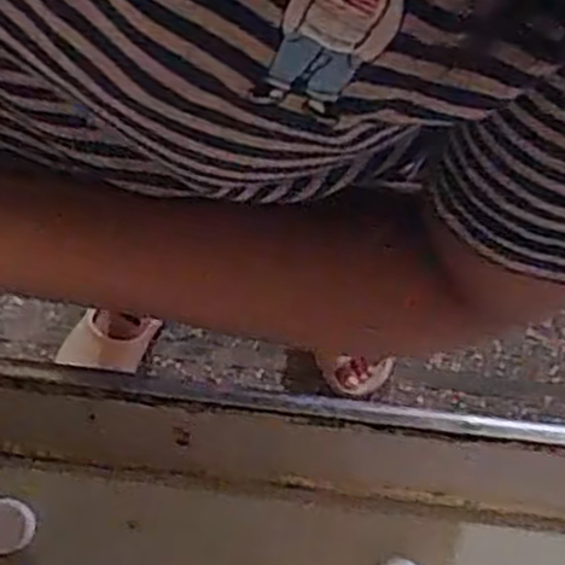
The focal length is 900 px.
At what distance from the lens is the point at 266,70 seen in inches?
9.22

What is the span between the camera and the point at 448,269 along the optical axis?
375 millimetres

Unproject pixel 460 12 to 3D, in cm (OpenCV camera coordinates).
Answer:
(4.2, -6.3, 21.3)

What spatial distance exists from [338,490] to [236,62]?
0.41m

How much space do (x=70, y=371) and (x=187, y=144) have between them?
1.014 ft

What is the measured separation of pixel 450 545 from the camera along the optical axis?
1.809ft

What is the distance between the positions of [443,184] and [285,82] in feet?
0.35

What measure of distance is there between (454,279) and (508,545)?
255mm

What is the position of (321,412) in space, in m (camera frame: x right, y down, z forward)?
(0.023, 0.075, 0.521)

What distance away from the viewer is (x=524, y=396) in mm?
1393

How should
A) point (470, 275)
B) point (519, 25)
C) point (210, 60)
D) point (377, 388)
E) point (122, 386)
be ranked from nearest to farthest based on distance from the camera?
point (519, 25) < point (210, 60) < point (470, 275) < point (122, 386) < point (377, 388)

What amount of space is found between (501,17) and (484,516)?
407 mm

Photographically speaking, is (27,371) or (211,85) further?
(27,371)

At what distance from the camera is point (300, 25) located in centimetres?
22.3

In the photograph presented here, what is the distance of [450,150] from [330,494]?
0.33m

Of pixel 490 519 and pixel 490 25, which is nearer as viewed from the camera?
pixel 490 25

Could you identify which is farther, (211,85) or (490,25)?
(211,85)

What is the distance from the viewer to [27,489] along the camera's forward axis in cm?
54.8

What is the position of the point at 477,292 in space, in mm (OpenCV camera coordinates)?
(80, 4, 373)

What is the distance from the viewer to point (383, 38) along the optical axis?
0.22 meters

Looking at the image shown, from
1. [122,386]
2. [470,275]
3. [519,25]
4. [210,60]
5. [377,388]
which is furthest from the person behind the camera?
[377,388]

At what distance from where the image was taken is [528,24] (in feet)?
0.69

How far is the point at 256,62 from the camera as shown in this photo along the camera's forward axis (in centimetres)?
23.3
